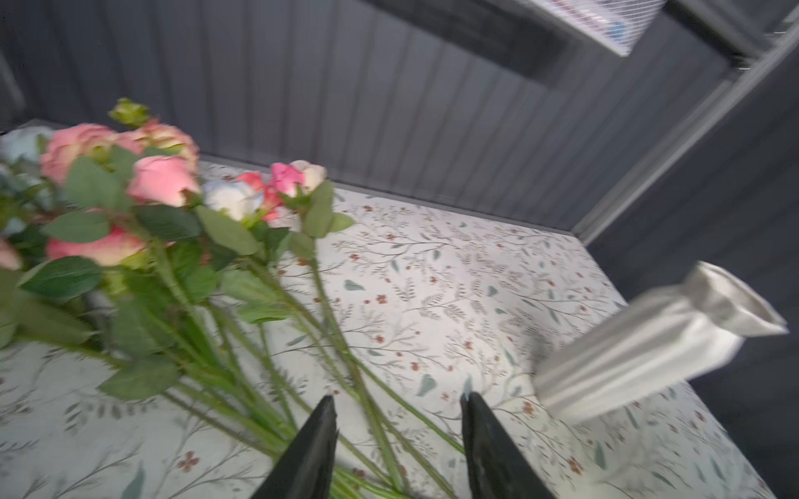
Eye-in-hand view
Would the white bloom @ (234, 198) have to move rightward in the image to sit directly above or below the white vase?
Yes.
Cutting the print down the middle and keeping only the left piece, would you still have most of the white vase?
No.
Assuming x increases rightward, does the white bloom have a smaller x-coordinate than the image's centre pixel?
Yes.
